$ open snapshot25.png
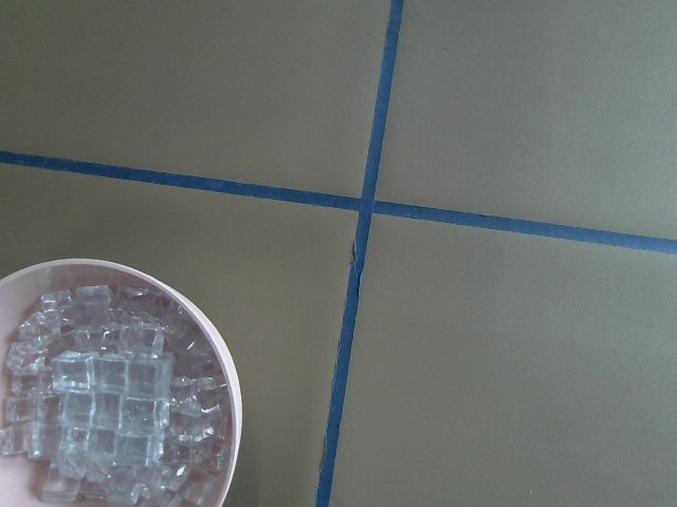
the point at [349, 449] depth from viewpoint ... 37.5 cm
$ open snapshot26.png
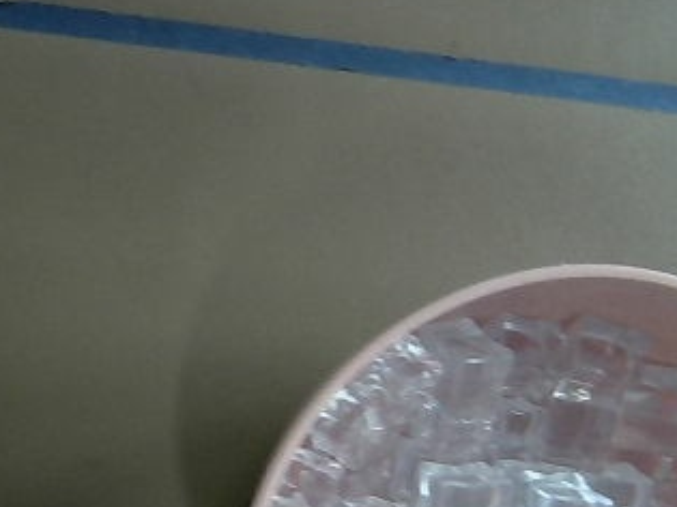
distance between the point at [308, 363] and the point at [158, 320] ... 5.8 cm
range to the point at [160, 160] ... 35.8 cm
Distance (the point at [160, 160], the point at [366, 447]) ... 12.7 cm
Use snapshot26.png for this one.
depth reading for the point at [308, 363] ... 36.9 cm
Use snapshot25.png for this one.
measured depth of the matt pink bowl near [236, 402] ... 29.2 cm
